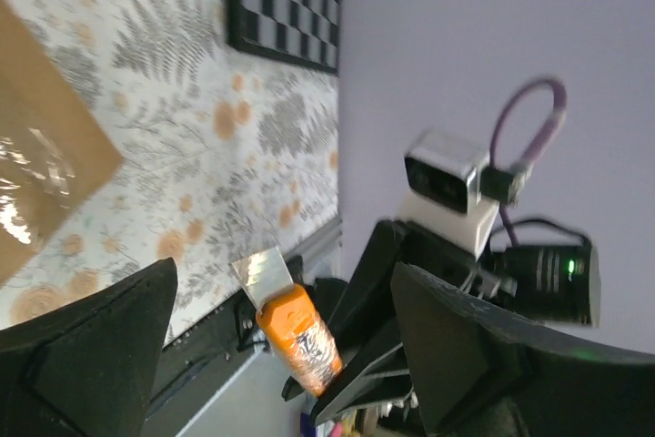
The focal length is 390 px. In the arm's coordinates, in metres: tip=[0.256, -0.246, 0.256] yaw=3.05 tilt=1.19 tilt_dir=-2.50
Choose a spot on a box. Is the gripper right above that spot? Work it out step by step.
Box: at (11, 155)
Going straight down, the gripper lands at: (283, 271)
Gap right in the image ≈ -0.029 m
Gap up in the image ≈ 0.043 m
Image right, in the arm's axes = (cos(yaw), sin(yaw)) = (cos(3.05), sin(3.05)) = (-0.996, 0.091)
Image up, in the arm's axes = (-sin(yaw), cos(yaw)) = (-0.091, -0.996)
Move = gap right × image right + gap up × image up = -0.029 × (-0.996, 0.091) + 0.043 × (-0.091, -0.996) = (0.025, -0.045) m
Target = tip + move = (0.256, -0.246) + (0.025, -0.045) = (0.281, -0.291) m
Distance to move = √(0.025² + (-0.045)²) = 0.051 m
Lined up (within 0.02 m)? 0.051 ≥ 0.02, so no
